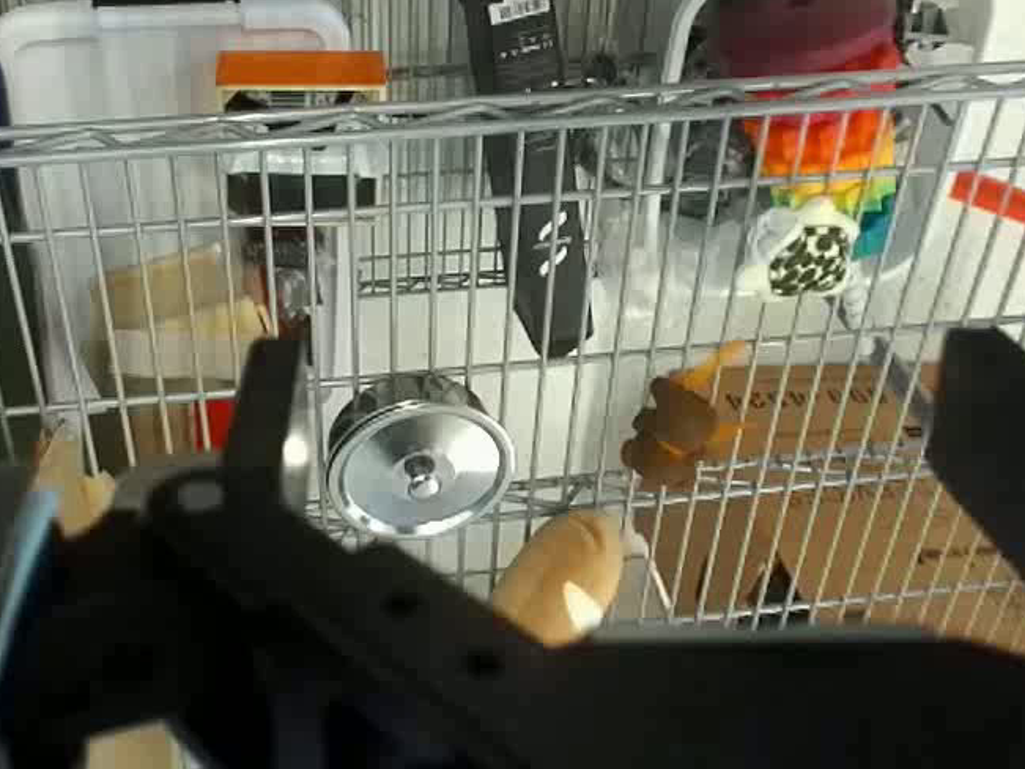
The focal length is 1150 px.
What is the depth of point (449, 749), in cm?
7.8
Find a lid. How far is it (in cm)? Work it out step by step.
Pixel: (421, 467)
Edge pixels: (329, 468), (512, 468)
Size in the image = 512 - 329 = 183 px
Actual size ~ 9.9 cm
Depth = focal length * actual size / size in the image = 1150 * 9.9 / 183 = 62.2 cm
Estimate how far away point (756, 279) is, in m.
0.58
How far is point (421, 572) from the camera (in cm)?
9.4
